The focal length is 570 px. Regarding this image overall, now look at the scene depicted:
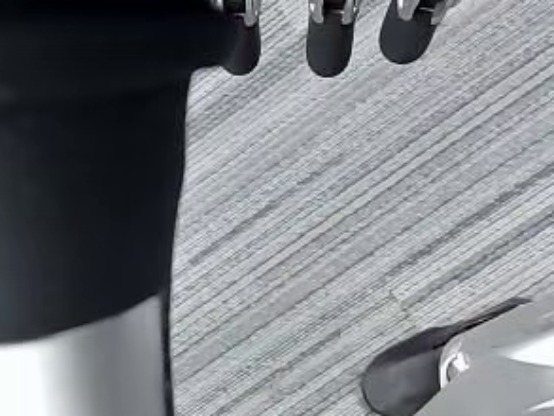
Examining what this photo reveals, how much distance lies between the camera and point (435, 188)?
0.619 meters

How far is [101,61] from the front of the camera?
4.8cm

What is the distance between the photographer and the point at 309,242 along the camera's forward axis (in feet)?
2.083

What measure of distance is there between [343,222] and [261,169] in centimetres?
11.2

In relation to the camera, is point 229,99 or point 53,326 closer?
point 53,326

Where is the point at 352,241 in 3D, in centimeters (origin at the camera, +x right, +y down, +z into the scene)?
(8.2, 3.7, 62.7)

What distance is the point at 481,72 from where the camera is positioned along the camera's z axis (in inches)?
24.51

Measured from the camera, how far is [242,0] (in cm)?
17.1

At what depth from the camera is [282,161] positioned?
65.2cm

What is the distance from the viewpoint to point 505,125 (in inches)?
24.11

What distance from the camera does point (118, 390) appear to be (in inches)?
2.24

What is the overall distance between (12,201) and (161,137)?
0.052 ft

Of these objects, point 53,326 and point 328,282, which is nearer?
point 53,326

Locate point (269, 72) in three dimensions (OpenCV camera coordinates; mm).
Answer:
(-9, -161, 673)

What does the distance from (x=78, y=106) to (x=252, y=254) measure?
0.600 metres

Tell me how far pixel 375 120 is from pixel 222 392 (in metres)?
0.348

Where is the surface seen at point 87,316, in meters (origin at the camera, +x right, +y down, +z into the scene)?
(-0.018, 0.010, 0.054)

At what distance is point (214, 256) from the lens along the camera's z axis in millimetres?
653

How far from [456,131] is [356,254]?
171 millimetres

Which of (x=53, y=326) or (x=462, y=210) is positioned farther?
(x=462, y=210)

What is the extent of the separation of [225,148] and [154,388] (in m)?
0.615
